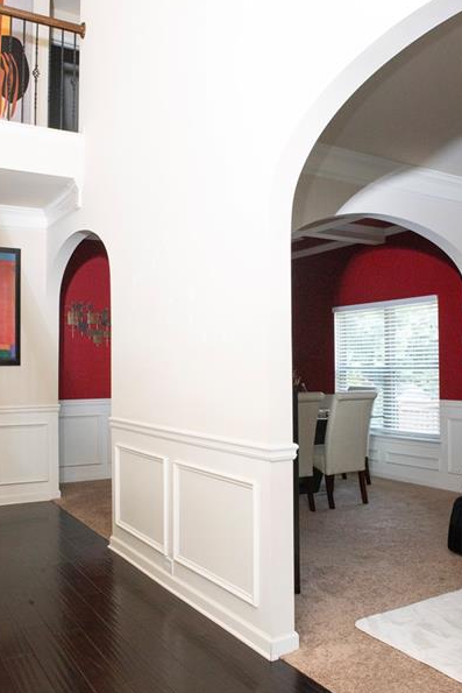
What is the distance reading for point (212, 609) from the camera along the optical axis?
3.17 m

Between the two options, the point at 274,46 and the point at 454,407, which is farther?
the point at 454,407

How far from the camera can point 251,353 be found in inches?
115

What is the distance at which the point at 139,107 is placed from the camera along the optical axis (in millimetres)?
4117

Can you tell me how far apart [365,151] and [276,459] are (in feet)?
9.16

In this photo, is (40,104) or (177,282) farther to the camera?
(40,104)

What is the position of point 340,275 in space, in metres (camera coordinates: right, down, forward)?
(1.42, -0.92, 8.27)

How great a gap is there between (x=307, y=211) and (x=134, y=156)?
1.30 meters

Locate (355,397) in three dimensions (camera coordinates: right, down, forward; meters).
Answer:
(1.10, 0.45, 5.66)

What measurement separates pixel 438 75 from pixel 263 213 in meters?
1.61

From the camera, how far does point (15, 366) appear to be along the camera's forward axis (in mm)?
6043

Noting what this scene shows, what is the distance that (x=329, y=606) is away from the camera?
10.9ft

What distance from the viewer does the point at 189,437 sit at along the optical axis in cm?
343

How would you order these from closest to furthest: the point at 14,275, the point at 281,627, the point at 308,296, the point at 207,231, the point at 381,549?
1. the point at 281,627
2. the point at 207,231
3. the point at 381,549
4. the point at 14,275
5. the point at 308,296

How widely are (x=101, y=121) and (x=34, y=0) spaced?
2738mm

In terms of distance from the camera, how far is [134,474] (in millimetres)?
4159

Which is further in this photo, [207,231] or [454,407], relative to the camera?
[454,407]

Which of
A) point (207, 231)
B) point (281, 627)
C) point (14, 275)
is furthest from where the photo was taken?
point (14, 275)

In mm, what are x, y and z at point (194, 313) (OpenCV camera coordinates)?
(-194, -175, 3417)

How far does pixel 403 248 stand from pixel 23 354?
4315 mm

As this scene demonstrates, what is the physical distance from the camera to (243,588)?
2940mm

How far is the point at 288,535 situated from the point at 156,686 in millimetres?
810

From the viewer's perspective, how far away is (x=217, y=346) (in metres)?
3.20
